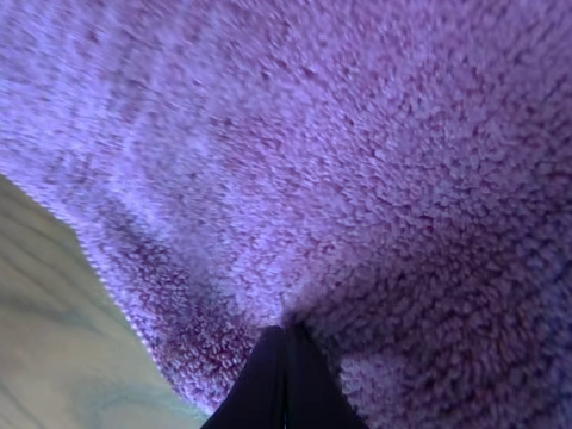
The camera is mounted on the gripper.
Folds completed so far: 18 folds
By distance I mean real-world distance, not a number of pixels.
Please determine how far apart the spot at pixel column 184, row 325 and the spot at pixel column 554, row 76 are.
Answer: About 10.2 cm
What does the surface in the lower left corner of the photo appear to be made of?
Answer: Wood or a wood-like material
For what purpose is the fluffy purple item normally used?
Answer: Drying or wiping
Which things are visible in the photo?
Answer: A purple fluffy cloth, a wood-grained surface and dark gripper tips
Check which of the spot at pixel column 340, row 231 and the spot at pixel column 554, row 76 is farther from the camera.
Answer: The spot at pixel column 340, row 231
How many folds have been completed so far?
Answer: So far, 18 folds have been completed.
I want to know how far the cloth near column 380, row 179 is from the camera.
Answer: About 8.0 cm
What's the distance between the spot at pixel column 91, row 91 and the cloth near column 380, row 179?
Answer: About 7.8 cm
